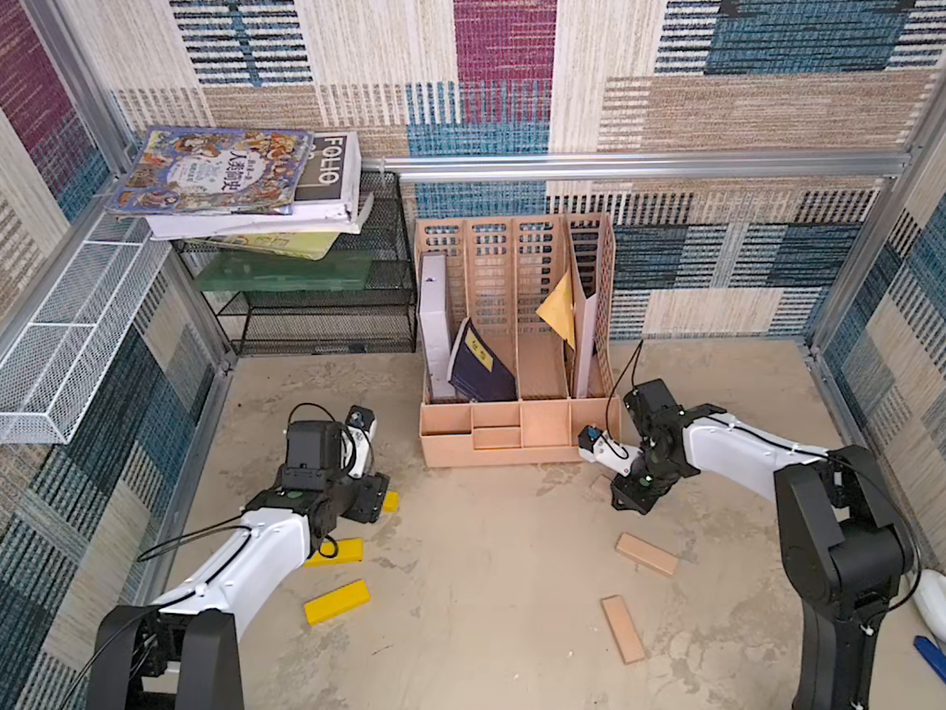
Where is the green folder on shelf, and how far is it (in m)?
(346, 270), 1.060 m
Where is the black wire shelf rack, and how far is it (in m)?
(356, 290), 0.959 m
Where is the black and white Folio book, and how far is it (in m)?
(328, 201), 0.806 m
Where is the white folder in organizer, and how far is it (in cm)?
(435, 301), 100.2 cm
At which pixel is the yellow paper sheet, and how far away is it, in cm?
(559, 308), 92.3 cm
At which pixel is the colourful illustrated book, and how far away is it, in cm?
(191, 178), 81.9 cm
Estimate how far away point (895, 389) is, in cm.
104.7
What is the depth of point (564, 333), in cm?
92.5
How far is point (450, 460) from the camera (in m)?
1.04
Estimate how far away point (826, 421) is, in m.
1.12
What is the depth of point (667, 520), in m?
0.99
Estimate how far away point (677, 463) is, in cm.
76.5
